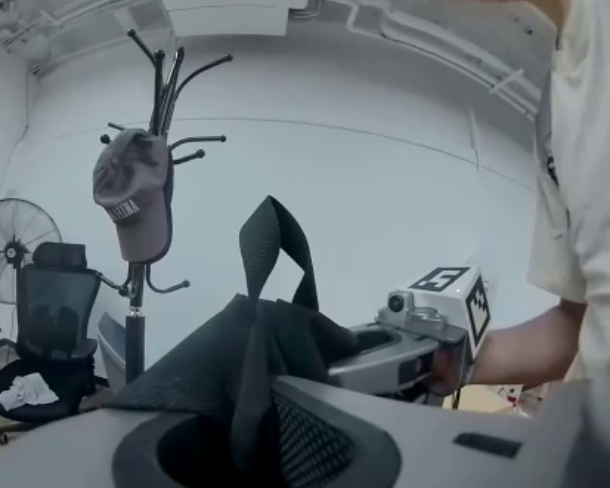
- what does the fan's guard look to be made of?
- It looks like metal wire.
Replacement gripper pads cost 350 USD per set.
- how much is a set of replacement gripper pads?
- A set costs 350 USD.
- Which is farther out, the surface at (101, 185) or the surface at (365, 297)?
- the surface at (365, 297)
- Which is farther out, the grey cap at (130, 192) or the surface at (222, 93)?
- the surface at (222, 93)
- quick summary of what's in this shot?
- A person holds a gripper with black-and-white square markers next to a dark, soft looped item, with a cap on a coat rack and an office chair behind.
